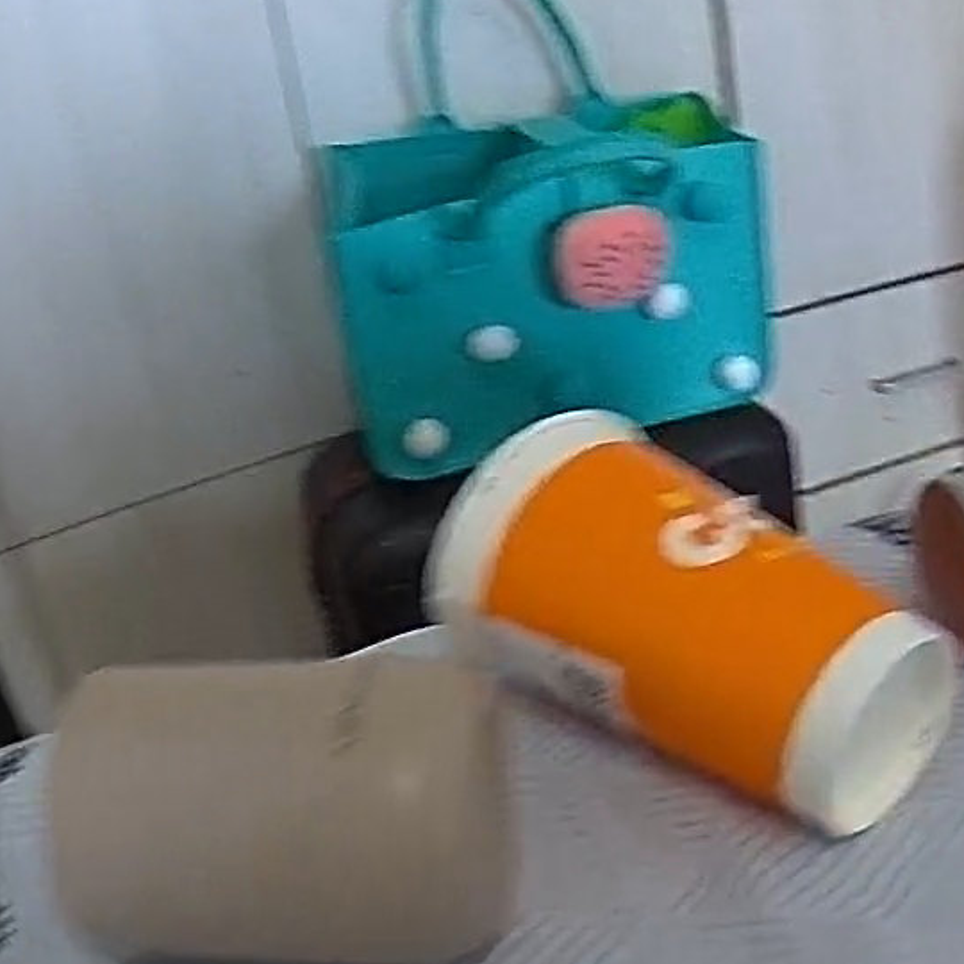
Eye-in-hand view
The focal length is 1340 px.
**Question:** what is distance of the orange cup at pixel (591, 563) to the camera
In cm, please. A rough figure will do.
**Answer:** 37 cm.

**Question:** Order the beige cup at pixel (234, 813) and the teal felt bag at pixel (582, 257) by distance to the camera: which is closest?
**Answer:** The beige cup, by the look of it.

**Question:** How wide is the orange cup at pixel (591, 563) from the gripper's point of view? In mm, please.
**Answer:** 71 mm, roughly.

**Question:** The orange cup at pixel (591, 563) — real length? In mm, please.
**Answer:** My estimate is 155 mm.

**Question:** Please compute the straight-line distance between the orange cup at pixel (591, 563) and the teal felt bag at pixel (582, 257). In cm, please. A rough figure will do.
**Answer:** My estimate is 51 cm.

